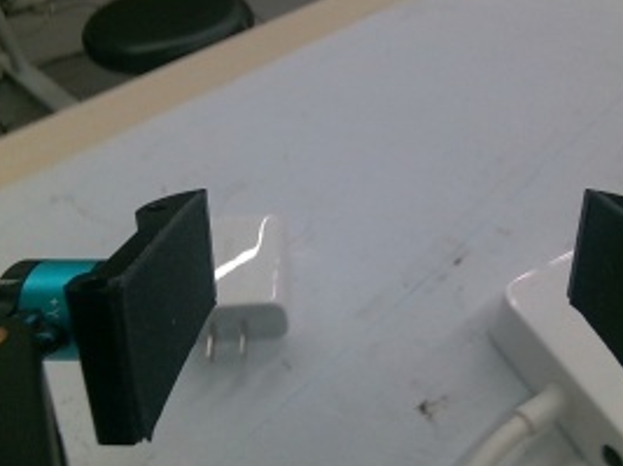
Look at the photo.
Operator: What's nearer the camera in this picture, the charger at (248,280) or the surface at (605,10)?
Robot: The charger at (248,280)
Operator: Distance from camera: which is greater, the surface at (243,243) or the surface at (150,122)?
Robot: The surface at (150,122)
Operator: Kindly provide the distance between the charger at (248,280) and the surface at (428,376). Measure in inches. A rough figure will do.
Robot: ~3 in
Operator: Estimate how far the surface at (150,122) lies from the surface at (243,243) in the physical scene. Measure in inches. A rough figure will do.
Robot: ~6 in
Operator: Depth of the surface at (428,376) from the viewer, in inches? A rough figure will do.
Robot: ~8 in
